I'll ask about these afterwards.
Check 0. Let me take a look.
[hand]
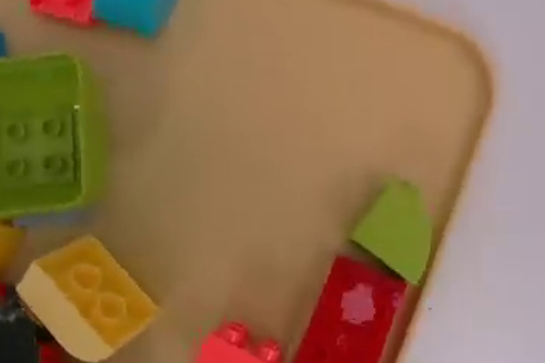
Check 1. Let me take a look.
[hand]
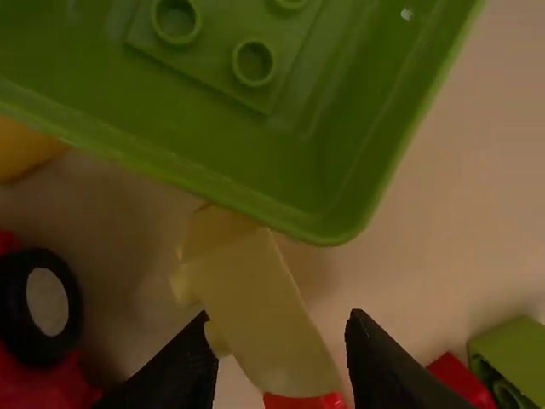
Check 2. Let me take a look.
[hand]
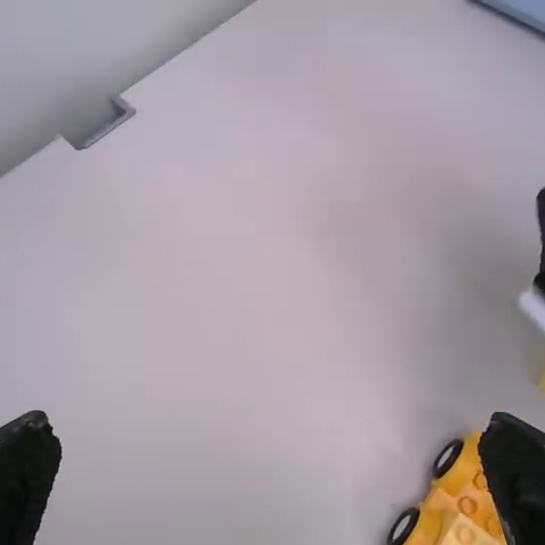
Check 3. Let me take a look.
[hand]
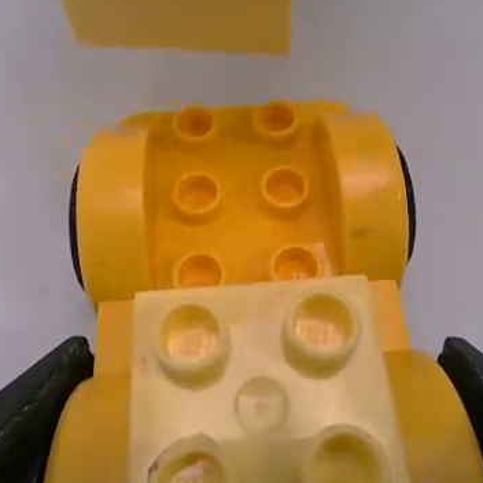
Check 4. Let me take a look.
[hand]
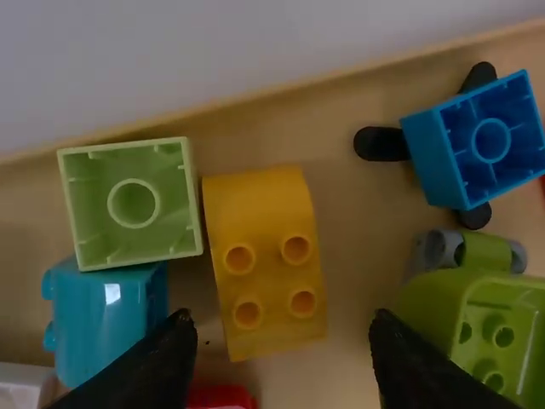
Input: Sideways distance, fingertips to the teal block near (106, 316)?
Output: left: 4.5 cm
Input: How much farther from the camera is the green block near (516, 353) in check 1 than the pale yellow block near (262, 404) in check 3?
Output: 5.6 cm
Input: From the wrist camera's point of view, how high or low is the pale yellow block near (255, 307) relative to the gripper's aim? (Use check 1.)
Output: up: 2.5 cm
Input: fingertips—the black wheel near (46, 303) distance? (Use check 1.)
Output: 6.0 cm
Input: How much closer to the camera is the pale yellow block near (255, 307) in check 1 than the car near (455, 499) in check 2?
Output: 17.5 cm
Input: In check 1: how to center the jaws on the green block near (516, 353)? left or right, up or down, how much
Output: right: 8.7 cm, then down: 3.0 cm
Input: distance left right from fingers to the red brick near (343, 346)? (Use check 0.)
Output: right: 1.2 cm
